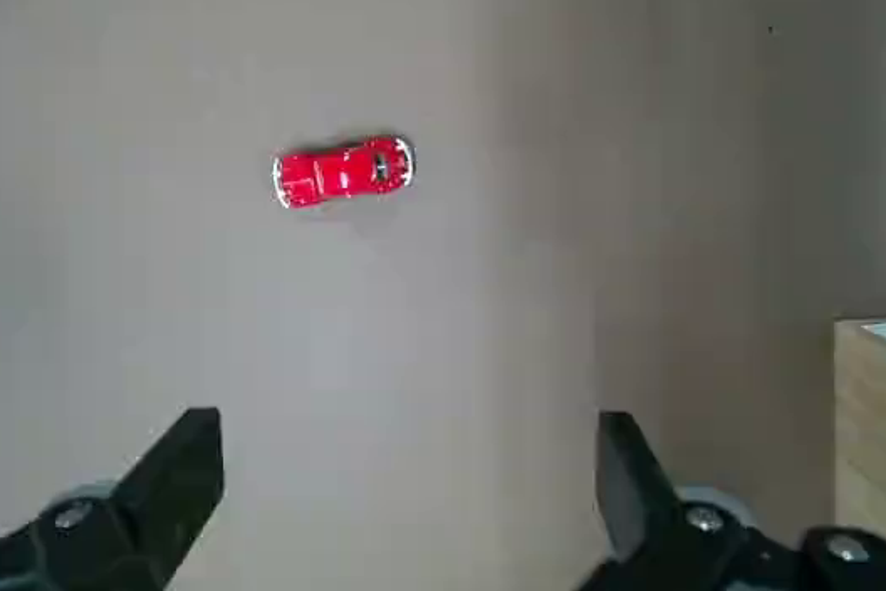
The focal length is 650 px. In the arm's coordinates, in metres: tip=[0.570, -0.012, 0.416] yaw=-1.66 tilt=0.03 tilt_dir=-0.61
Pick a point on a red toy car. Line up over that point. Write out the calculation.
Red toy car: pixel (375, 167)
Going straight down, the gripper lands at: (439, 219)
Gap right in the picture ≈ -0.051 m
Gap up in the picture ≈ 0.048 m
Picture right, in the arm's axes = (cos(yaw), sin(yaw)) = (cos(-1.66), sin(-1.66)) = (-0.089, -0.996)
Picture up, in the arm's axes = (-sin(yaw), cos(yaw)) = (0.996, -0.089)
Move = gap right · picture right + gap up · picture up = -0.051 · (-0.089, -0.996) + 0.048 · (0.996, -0.089) = (0.052, 0.047) m
Target = tip + move = (0.570, -0.012) + (0.052, 0.047) = (0.622, 0.035) m
Distance to move = √(0.052² + 0.047²) = 0.070 m
Lined up already (within 0.02 m)? 0.070 ≥ 0.02, so no
